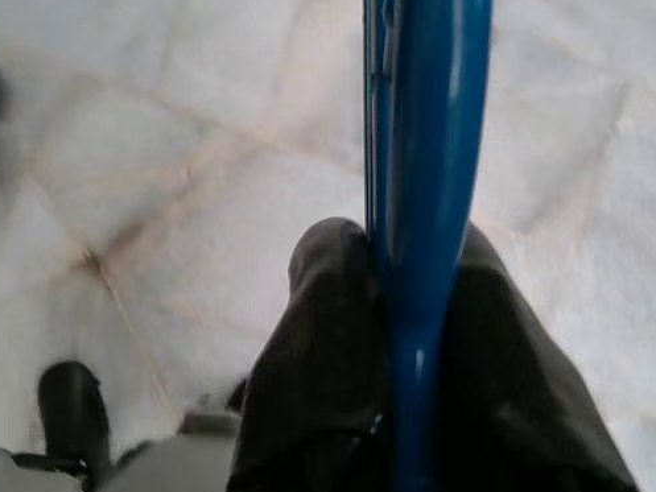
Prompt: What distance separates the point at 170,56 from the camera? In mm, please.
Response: I'd say 659 millimetres.

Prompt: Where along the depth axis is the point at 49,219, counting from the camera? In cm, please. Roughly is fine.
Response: The camera is 62 centimetres from the point at 49,219.

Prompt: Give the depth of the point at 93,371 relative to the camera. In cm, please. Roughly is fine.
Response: Its depth is about 61 centimetres.

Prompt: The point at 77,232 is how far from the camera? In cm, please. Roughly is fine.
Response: 62 centimetres.

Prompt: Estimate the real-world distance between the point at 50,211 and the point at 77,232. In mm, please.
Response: Around 42 millimetres.

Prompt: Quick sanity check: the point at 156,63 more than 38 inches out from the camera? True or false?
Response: false

